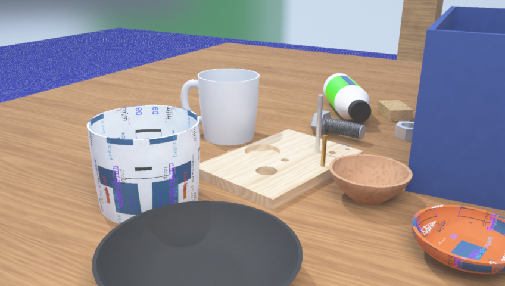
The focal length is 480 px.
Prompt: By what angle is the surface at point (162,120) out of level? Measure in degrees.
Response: 89

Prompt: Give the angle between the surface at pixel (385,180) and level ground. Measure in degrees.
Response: 48

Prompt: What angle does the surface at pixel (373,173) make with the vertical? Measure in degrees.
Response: 40

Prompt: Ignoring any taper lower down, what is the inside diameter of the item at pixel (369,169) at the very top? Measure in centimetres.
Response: 7.4

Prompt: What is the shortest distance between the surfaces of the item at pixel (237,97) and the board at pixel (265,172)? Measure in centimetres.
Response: 2.6

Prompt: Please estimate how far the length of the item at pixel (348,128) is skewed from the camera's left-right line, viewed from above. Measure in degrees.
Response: 36

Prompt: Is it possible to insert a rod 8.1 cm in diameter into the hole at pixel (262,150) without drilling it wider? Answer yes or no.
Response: no

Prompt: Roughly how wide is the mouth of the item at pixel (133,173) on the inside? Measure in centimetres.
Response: 9.9

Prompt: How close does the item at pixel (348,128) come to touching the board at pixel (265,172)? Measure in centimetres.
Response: 2.5

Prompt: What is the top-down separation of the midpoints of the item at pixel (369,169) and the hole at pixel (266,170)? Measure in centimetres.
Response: 10.7

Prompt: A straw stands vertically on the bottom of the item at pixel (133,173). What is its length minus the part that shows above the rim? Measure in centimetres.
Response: 8.1

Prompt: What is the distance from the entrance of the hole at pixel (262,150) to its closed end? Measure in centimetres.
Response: 0.6

